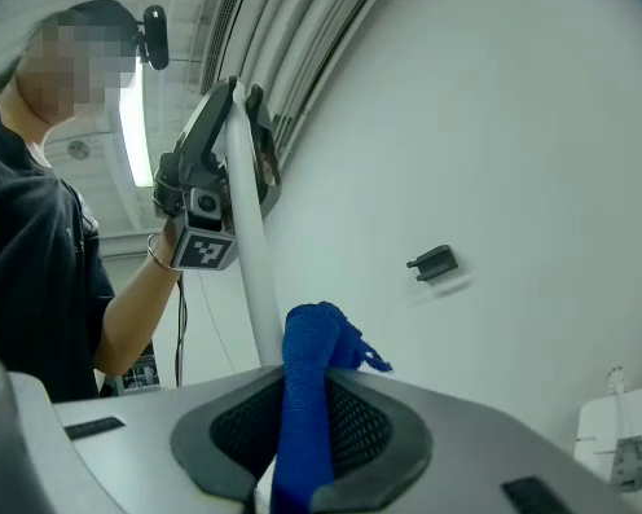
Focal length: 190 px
**Which object lies further away from the lens, the spot at (277,99) or the spot at (447,131)?
(A) the spot at (277,99) (B) the spot at (447,131)**
A

**How far away from the viewer does the spot at (294,209) sit?
(A) 6.34 m (B) 3.41 m (C) 1.83 m**
C

**What's the 3D distance the spot at (238,273) to the spot at (342,167)?
(A) 2.06 m (B) 0.95 m**
A

**The spot at (214,333) from the spot at (294,209), distance?
(A) 1.25 m (B) 1.76 m**
B

**What's the camera depth reading for the spot at (404,115)?
(A) 0.21 m (B) 0.42 m (C) 0.84 m (D) 0.10 m**
C

**How much extra depth does the spot at (214,333) have over the spot at (342,167)?
(A) 0.53 m (B) 0.83 m**
B

